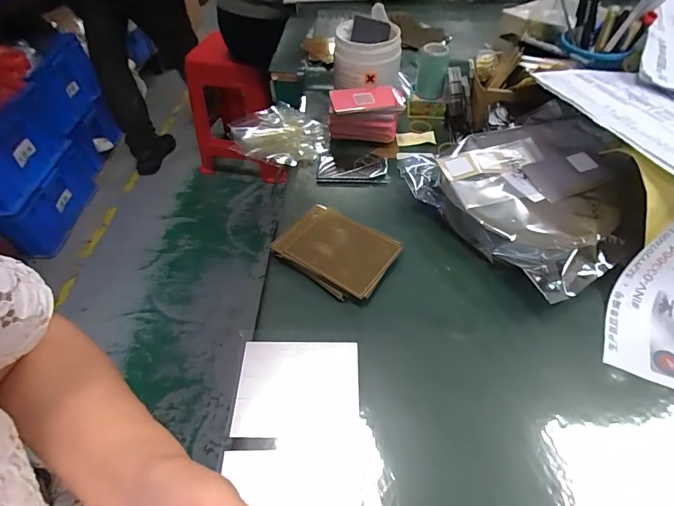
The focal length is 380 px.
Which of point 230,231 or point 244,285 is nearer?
point 244,285

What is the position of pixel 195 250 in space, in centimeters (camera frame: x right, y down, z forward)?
(-51.7, -0.8, 140.1)

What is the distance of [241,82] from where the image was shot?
139.9cm

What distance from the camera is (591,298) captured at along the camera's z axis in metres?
0.365

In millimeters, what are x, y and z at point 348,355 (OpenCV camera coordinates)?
(10, 91, 341)

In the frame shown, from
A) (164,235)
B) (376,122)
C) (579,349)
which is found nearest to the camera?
(579,349)

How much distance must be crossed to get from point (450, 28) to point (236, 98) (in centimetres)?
97.7

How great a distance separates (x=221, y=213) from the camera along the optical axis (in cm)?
157.8

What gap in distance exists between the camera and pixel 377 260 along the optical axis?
388 millimetres

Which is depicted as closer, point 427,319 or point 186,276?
point 427,319

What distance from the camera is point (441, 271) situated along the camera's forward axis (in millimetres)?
395

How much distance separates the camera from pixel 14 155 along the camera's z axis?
1.217 meters

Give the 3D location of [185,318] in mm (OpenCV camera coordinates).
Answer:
(-488, 210, 1237)

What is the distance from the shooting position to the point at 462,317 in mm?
357

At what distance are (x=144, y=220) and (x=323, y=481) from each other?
4.781 ft

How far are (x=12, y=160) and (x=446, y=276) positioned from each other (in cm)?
144.2

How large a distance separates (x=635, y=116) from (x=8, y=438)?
57.8 centimetres

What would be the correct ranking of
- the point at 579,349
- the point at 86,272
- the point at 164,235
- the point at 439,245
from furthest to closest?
1. the point at 164,235
2. the point at 86,272
3. the point at 439,245
4. the point at 579,349

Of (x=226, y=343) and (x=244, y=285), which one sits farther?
(x=244, y=285)

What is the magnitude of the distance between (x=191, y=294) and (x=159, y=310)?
0.108 metres

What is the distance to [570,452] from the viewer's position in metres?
0.298

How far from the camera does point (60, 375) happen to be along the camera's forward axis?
28.6cm

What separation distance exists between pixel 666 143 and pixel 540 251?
149 millimetres
